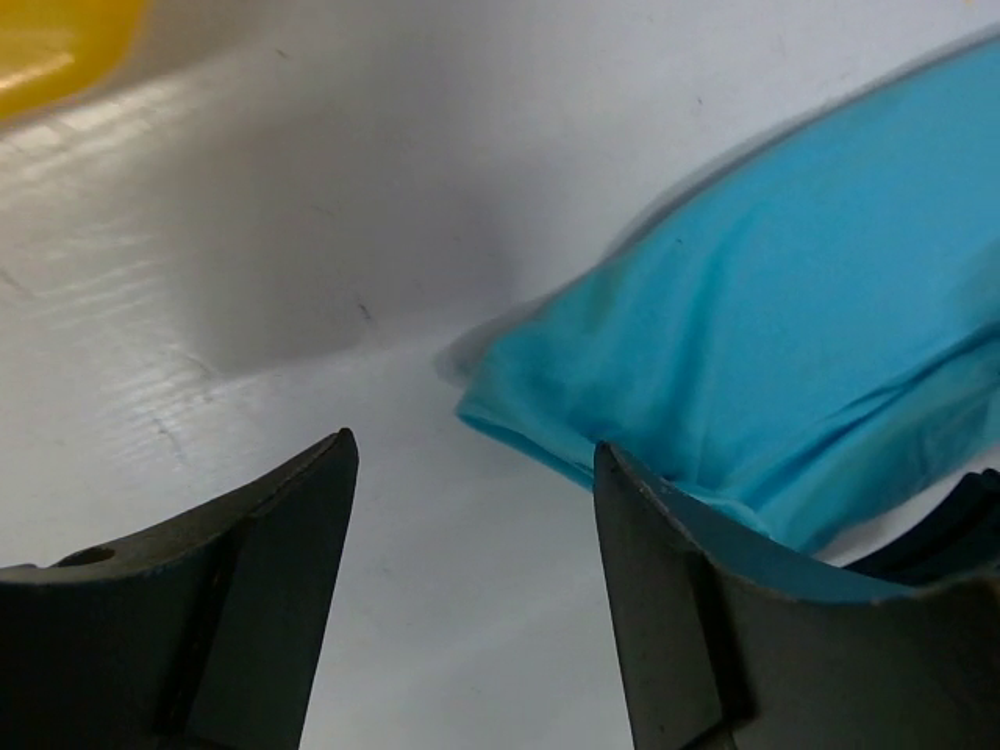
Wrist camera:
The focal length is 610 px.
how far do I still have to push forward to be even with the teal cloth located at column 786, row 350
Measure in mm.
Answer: 81 mm
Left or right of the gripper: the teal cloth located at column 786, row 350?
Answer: Right
